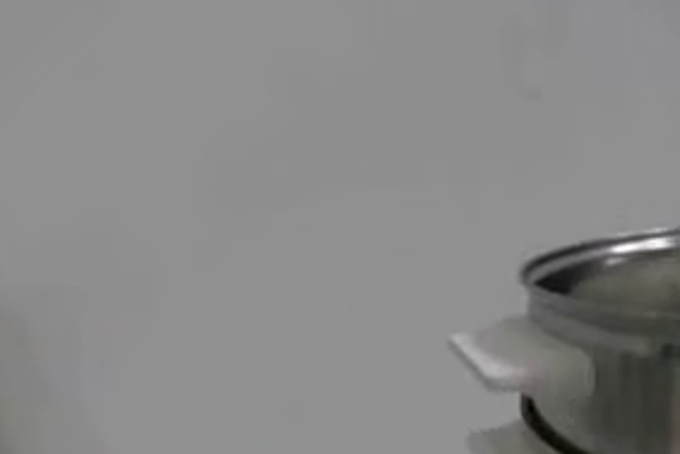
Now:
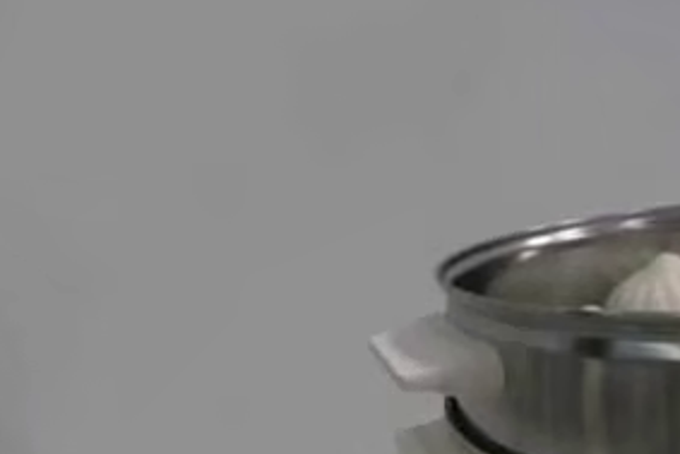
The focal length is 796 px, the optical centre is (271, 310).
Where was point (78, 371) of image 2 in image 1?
[137, 357]
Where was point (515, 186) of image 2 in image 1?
[587, 193]
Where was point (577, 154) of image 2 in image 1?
[653, 164]
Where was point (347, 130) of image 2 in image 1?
[418, 130]
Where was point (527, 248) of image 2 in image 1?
[611, 255]
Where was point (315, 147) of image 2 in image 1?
[386, 146]
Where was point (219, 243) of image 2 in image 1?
[284, 237]
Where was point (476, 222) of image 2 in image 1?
[545, 228]
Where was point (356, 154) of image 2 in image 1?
[427, 155]
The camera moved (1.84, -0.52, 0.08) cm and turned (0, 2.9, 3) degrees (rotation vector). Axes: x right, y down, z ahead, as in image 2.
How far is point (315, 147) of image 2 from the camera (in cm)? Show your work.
Same point in image 1: (386, 146)
Lens distortion: small
Without the rotation = (386, 146) rotated by (0, -2.9, -3) degrees = (336, 142)
Parallax in x = 336 − 315 = 21 px
Pixels from centre = 336 − 271 = 65 px
Depth = (focal length × move right − pixels from centre × move ahead) ÷ parallax = (796 × 1.84 − 65 × 0.08) ÷ 21 = (1464.64 − 5.2) ÷ 21 = 1459.44 ÷ 21 = 69.5 cm
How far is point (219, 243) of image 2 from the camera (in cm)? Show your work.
Same point in image 1: (284, 237)
Lens distortion: small
Without the rotation = (284, 237) rotated by (0, -2.9, -3) degrees = (240, 237)
Parallax in x = 240 − 219 = 21 px
Pixels from centre = 240 − 271 = -31 px
Depth = (focal length × move right − pixels from centre × move ahead) ÷ parallax = (796 × 1.84 − (-31) × 0.08) ÷ 21 = (1464.64 − (-2.48)) ÷ 21 = 1467.12 ÷ 21 = 69.9 cm
